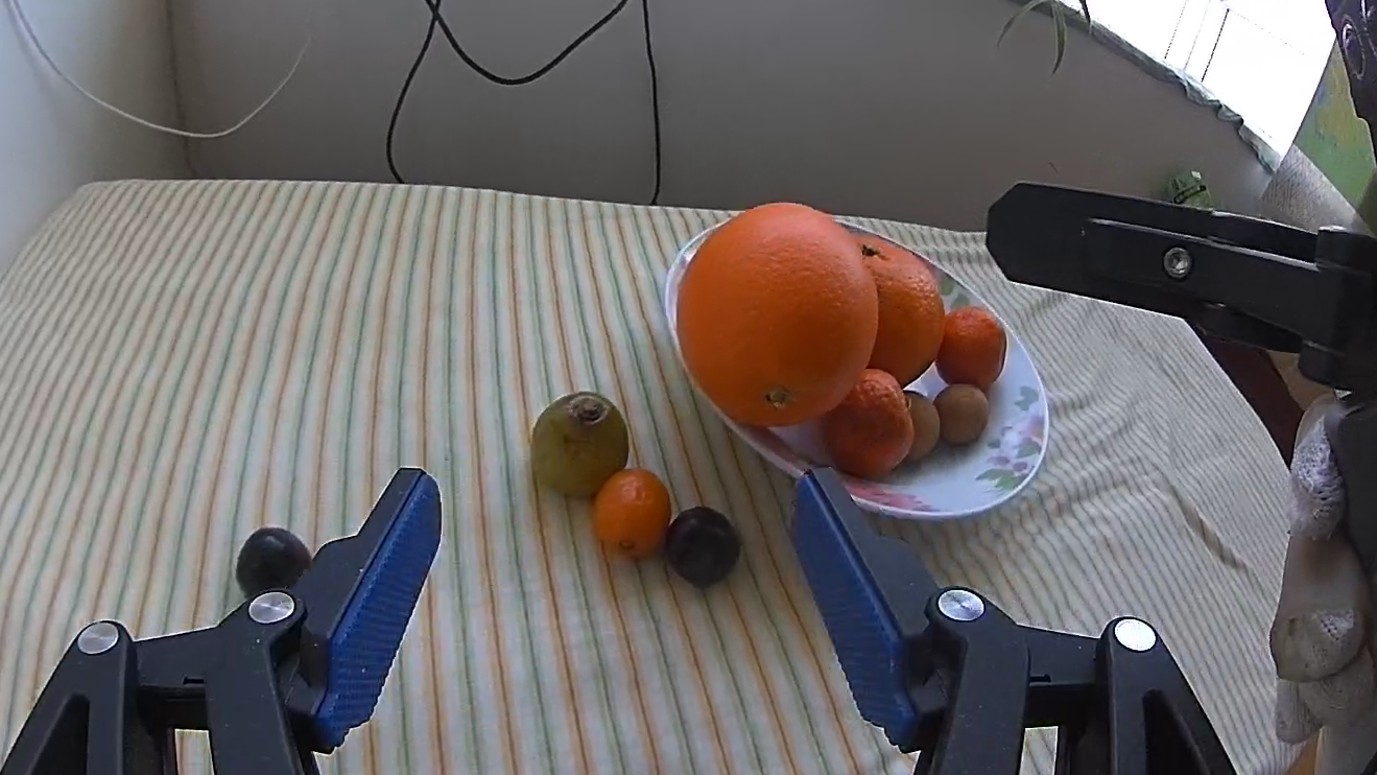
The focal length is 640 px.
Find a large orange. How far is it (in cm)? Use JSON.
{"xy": [776, 307], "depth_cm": 17.4}
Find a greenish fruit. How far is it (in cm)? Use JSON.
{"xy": [578, 439], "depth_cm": 19.9}
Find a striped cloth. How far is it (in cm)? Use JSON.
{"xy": [602, 765], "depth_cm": 14.0}
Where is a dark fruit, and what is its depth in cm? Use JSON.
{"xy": [701, 547], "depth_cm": 18.5}
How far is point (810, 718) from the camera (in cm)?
15.6
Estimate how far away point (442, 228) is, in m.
0.309
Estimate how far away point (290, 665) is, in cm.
6.5
